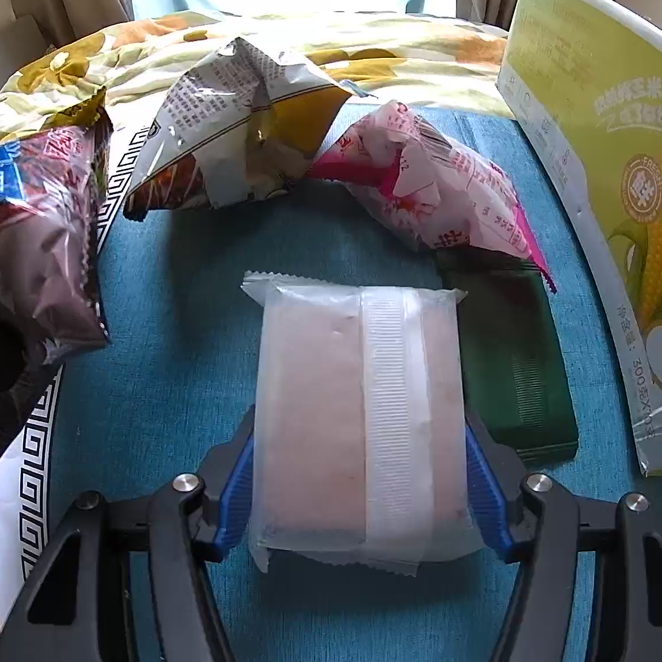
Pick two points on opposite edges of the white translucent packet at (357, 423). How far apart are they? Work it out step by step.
Real size ~ 5.4 cm
Opposite edges: (255, 425), (465, 421)
Size in the image = sqrt((465 - 255)**2 + (425 - 421)**2) = 210 px
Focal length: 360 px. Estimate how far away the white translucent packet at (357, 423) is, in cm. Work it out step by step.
Distance from the camera = focal length * real size / size in the image = 360 * 5.4 / 210 = 9.3 cm
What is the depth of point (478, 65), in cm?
55.4
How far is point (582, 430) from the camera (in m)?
0.119
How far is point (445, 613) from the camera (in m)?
0.093
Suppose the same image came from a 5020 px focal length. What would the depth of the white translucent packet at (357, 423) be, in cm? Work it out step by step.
Distance from the camera = focal length * real size / size in the image = 5020 * 5.4 / 210 = 129.1 cm
